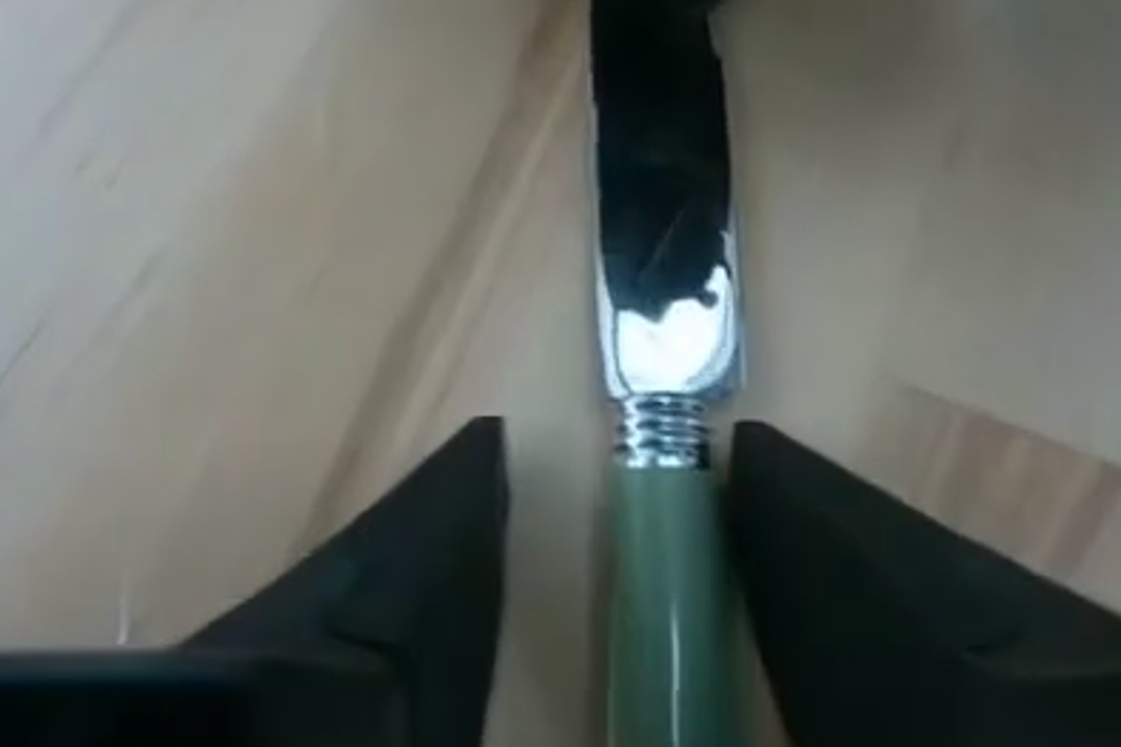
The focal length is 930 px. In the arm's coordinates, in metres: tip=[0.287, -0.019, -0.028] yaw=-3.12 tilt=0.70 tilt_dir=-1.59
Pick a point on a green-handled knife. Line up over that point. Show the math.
Green-handled knife: pixel (671, 329)
Where the gripper would land: (621, 461)
Offset right in the picture ≈ 0.002 m
Offset up in the picture ≈ 0.009 m
Picture right, in the arm's axes = (cos(yaw), sin(yaw)) = (cos(-3.12), sin(-3.12)) = (-1.000, -0.022)
Picture up, in the arm's axes = (-sin(yaw), cos(yaw)) = (0.022, -1.000)
Move = offset right × picture right + offset up × picture up = 0.002 × (-1.000, -0.022) + 0.009 × (0.022, -1.000) = (-0.002, -0.009) m
Target = tip + move = (0.287, -0.019) + (-0.002, -0.009) = (0.285, -0.028) m
Length of the move = √((-0.002)² + (-0.009)²) = 0.009 m
Lined up before the move (within 0.02 m)? 0.009 < 0.02, so yes
